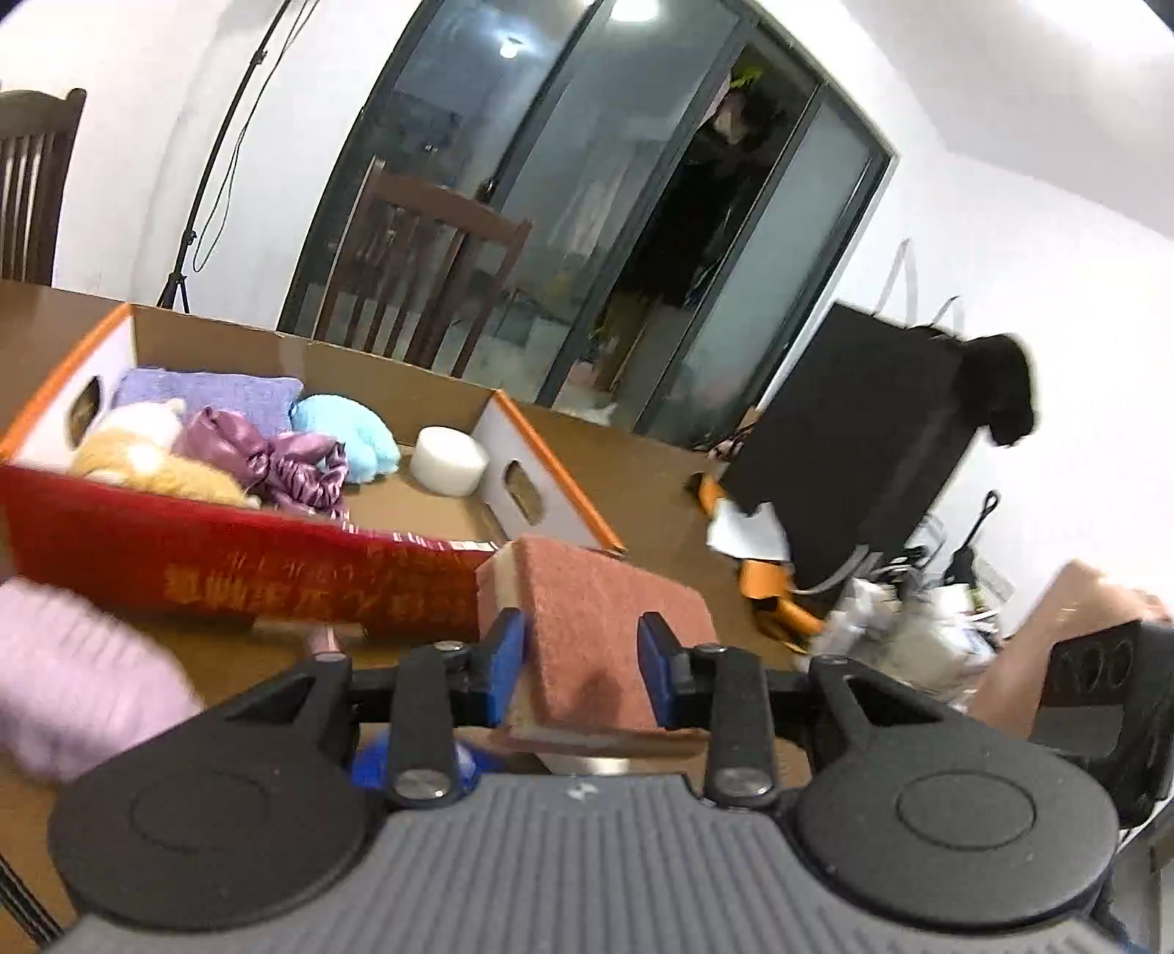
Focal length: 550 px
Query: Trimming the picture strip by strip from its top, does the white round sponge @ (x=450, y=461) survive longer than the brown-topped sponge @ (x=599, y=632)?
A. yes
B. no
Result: B
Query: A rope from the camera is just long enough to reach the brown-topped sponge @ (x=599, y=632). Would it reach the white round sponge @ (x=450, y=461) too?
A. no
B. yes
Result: A
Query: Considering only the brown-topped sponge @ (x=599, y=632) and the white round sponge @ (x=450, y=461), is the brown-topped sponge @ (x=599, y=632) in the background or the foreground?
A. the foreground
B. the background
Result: A
